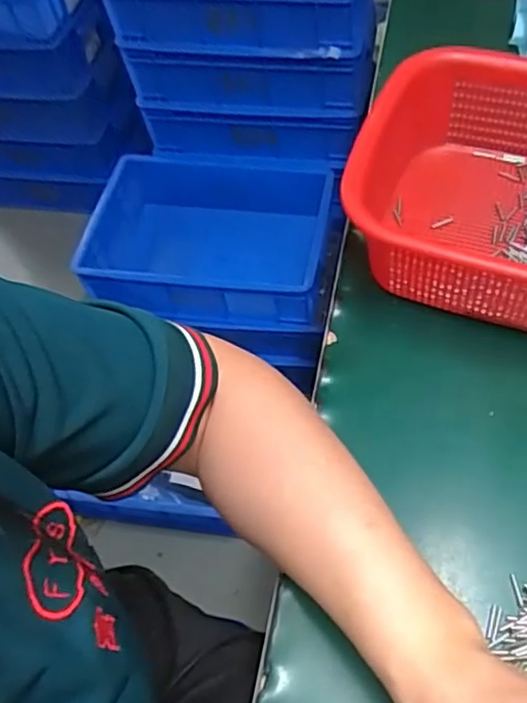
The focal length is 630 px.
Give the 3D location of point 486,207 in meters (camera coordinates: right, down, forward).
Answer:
(0.169, -0.107, 0.464)

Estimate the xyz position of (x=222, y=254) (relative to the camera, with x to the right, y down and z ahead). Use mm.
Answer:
(-73, -192, 1338)

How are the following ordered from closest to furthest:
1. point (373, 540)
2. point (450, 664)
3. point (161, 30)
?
point (450, 664), point (373, 540), point (161, 30)

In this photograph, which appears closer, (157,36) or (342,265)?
(342,265)

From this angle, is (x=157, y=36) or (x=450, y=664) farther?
(x=157, y=36)

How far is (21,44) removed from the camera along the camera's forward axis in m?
1.328

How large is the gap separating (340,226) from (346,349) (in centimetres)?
90.8

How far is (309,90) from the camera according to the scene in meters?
1.107

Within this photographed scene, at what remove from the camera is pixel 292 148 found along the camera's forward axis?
3.929 feet

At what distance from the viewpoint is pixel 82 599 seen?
266mm

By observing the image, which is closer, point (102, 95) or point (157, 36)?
point (157, 36)

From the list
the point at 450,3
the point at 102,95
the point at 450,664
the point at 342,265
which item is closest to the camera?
the point at 450,664

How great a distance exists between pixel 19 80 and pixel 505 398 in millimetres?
1321

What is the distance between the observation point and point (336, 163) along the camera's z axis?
46.95 inches

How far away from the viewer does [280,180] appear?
1.248 metres

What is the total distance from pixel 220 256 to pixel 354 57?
460mm

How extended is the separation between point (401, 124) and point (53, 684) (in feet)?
1.346

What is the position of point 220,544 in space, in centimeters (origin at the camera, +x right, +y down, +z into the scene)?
(-7.1, 34.6, 111.3)

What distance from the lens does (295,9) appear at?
1.009 meters

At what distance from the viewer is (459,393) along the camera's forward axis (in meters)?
0.385

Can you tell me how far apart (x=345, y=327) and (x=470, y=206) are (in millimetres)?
148

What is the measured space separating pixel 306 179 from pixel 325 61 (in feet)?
0.729

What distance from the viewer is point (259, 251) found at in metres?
1.327
